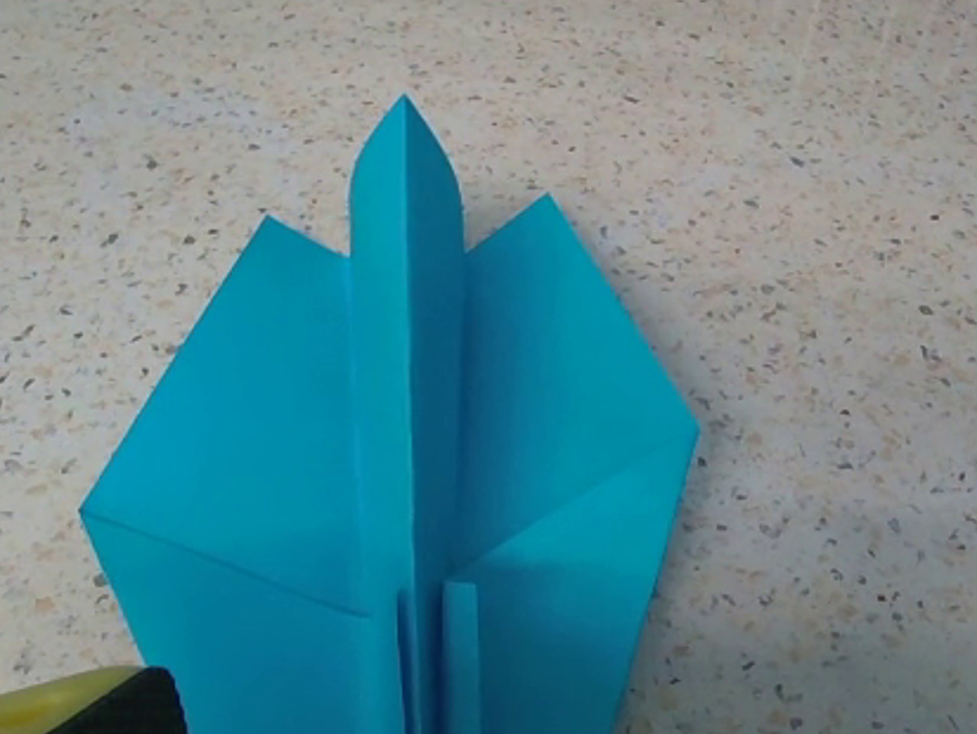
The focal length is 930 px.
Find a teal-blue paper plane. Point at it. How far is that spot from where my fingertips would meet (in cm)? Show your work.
Where the fingertips would meet: pixel (627, 716), depth ≈ 9.3 cm
Teal-blue paper plane: pixel (382, 510), depth ≈ 17.9 cm
Forward = object depth − fingertip depth = 17.9 − 9.3 = 8.6 cm
Right of the fingertips ≈ -4.6 cm
Down from the fingertips ≈ -0.8 cm
Distance = √(forward² + right² + down²) = √(8.6² + (-4.6)² + (-0.8)²) = 9.8 cm
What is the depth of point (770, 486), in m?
0.208
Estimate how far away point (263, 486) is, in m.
0.186
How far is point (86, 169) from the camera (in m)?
0.260
